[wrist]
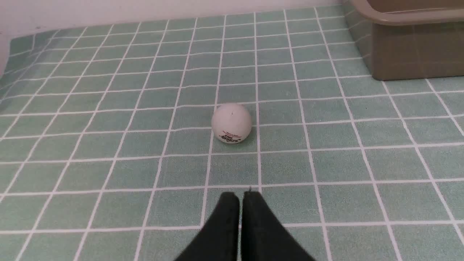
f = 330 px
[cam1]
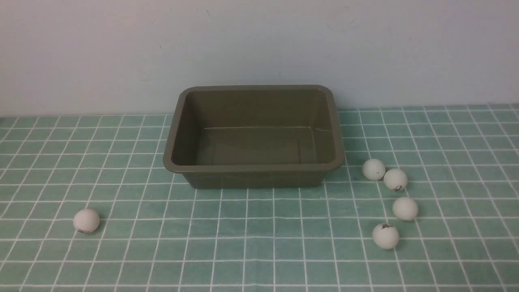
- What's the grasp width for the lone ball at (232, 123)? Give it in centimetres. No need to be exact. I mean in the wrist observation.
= 4
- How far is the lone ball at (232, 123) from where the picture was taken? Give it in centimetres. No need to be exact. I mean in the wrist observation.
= 31
